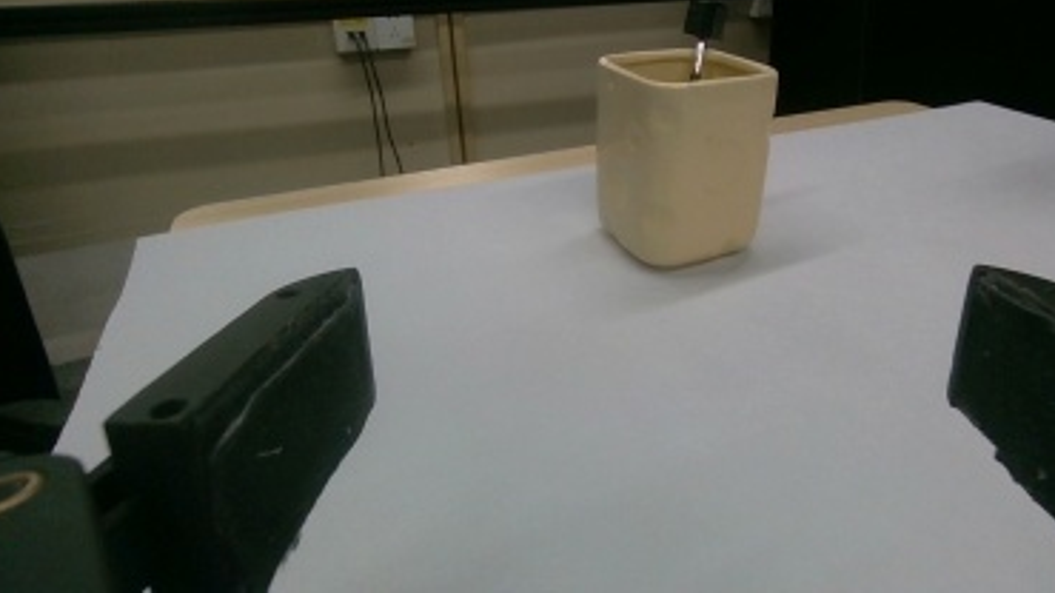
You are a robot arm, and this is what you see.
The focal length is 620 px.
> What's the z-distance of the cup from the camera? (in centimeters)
32.2
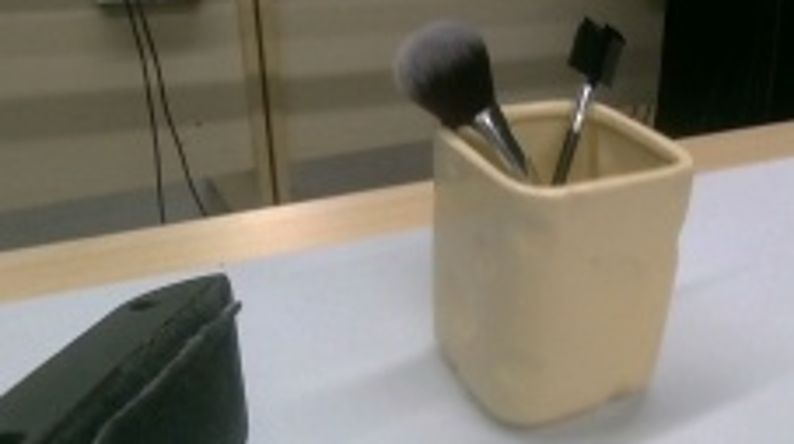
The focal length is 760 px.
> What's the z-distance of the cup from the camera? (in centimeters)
26.5
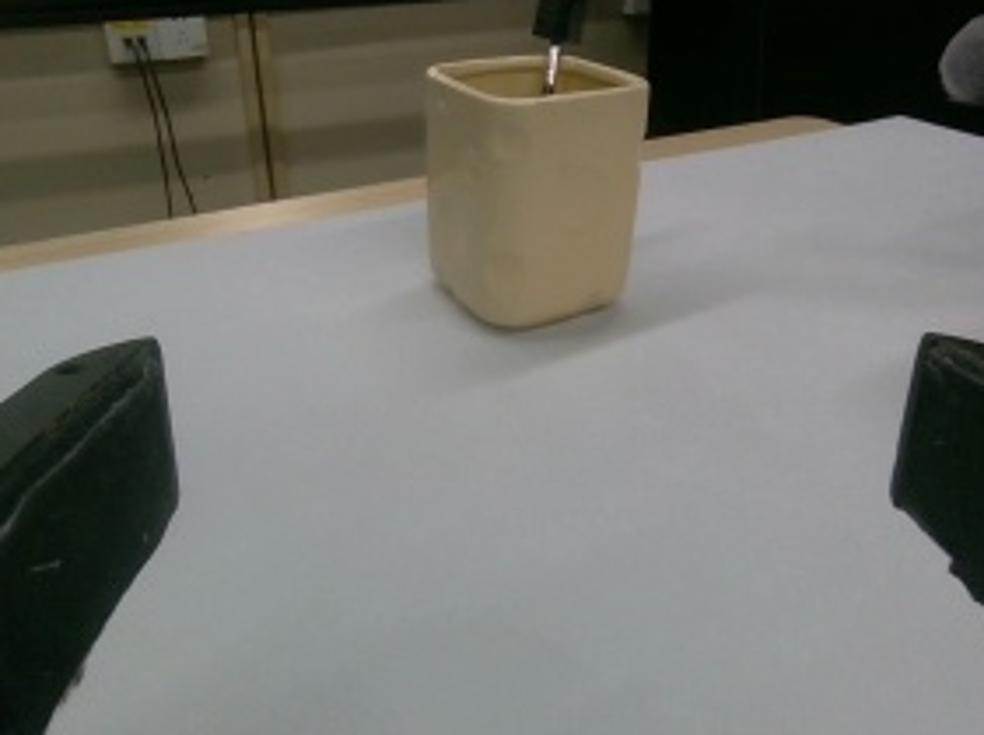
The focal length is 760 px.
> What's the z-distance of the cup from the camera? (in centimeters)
31.6
